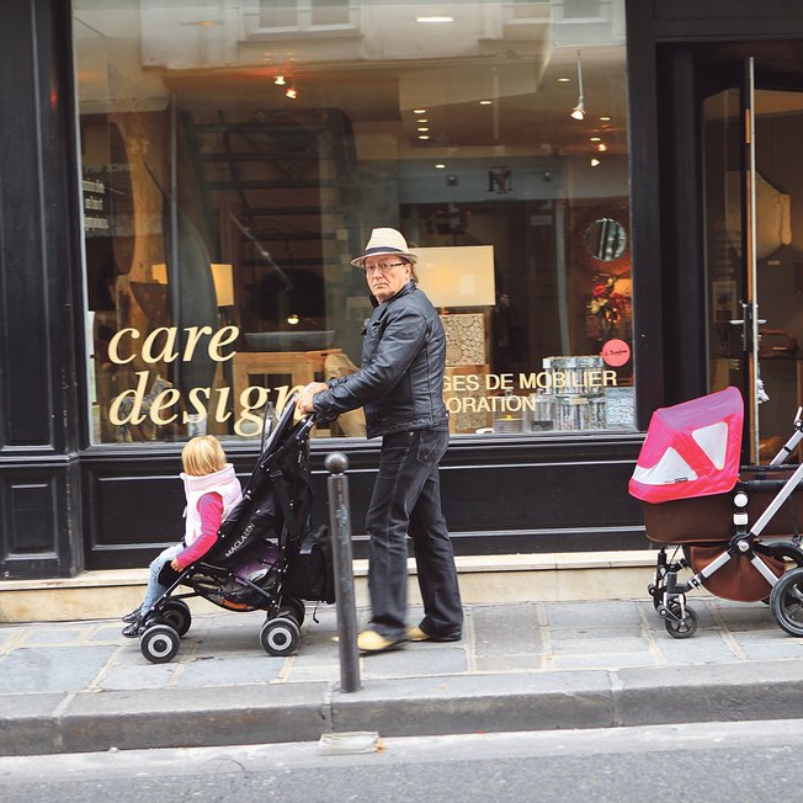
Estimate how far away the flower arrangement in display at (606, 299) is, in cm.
760.2
